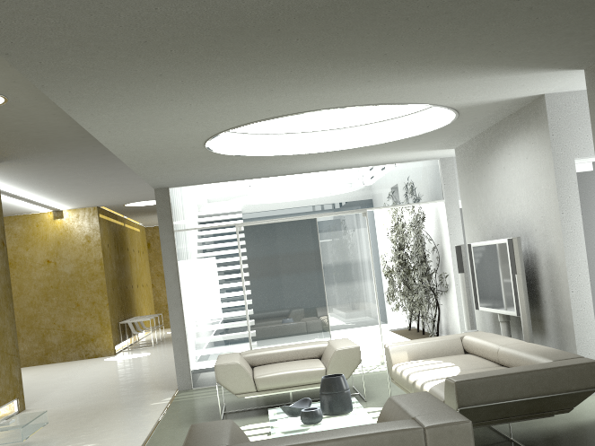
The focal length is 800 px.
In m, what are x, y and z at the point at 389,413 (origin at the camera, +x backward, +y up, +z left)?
(-4.66, -1.13, -0.54)

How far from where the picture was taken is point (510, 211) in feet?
27.1

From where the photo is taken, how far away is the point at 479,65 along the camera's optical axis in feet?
18.4

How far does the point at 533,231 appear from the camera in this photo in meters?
7.64

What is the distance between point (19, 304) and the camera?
1751 centimetres

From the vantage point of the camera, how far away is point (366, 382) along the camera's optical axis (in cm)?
921

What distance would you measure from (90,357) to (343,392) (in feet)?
40.1

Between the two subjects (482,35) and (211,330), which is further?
(211,330)

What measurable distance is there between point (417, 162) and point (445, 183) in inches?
18.9

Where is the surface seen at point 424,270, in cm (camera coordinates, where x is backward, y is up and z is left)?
(-1150, -69, -185)

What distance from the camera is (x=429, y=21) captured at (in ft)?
14.5

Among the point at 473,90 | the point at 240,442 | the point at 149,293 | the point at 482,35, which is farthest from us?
the point at 149,293

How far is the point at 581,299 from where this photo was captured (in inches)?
272

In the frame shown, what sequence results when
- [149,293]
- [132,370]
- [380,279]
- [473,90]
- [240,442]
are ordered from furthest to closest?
1. [149,293]
2. [380,279]
3. [132,370]
4. [473,90]
5. [240,442]

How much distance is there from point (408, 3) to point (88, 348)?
14923 millimetres

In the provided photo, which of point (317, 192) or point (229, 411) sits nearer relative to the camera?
point (229, 411)

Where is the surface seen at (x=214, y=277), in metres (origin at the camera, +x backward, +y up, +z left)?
(-10.69, -0.73, 1.11)

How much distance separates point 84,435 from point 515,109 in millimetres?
5400

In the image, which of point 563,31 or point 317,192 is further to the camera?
point 317,192

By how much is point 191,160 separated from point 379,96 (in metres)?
2.87

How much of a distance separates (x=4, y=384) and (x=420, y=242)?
19.6 ft

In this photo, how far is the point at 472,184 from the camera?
9.52m

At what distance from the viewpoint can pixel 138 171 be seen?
8960 mm
